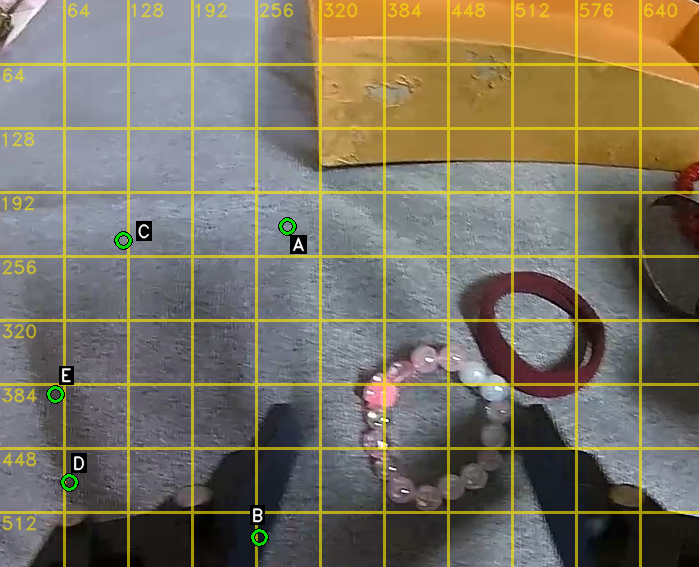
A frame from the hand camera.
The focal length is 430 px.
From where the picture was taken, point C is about 15.6 centimeters away.
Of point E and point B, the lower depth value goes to point B.
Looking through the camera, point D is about 10.9 centimeters away.
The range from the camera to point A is 16.0 centimeters.
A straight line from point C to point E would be 6.5 centimeters long.
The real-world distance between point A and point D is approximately 12.2 centimeters.
